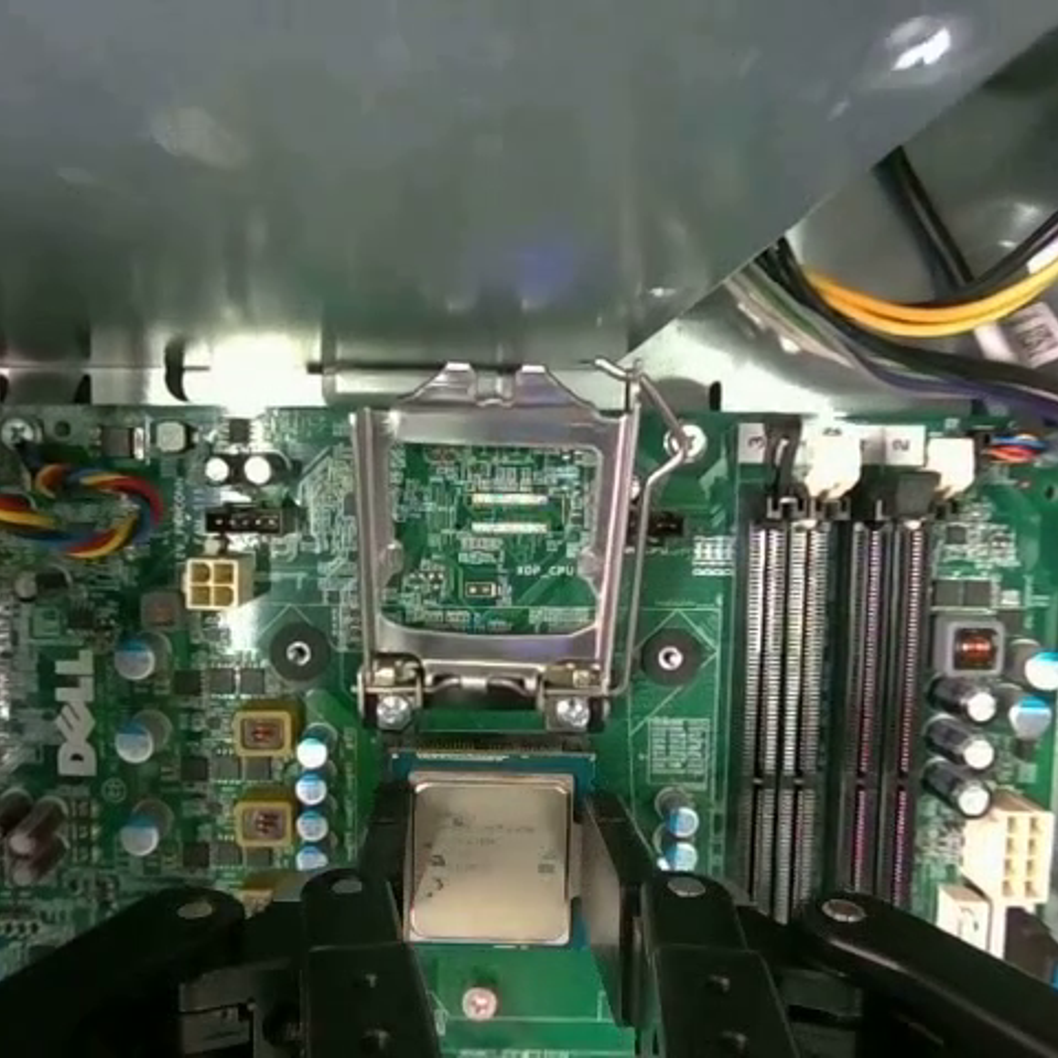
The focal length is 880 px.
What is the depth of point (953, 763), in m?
0.172
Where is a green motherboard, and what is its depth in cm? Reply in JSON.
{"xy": [95, 664], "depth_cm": 17.8}
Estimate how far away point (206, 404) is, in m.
0.179
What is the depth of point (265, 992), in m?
0.098
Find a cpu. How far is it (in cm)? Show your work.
Location: (488, 856)
Endpoints: (489, 942), (494, 772)
Size in the image = sqrt((494 - 489)**2 + (942 - 772)**2) = 170 px
Physical size ~ 3.1 cm
Distance from the camera = focal length * physical size / size in the image = 880 * 3.1 / 170 = 16.0 cm
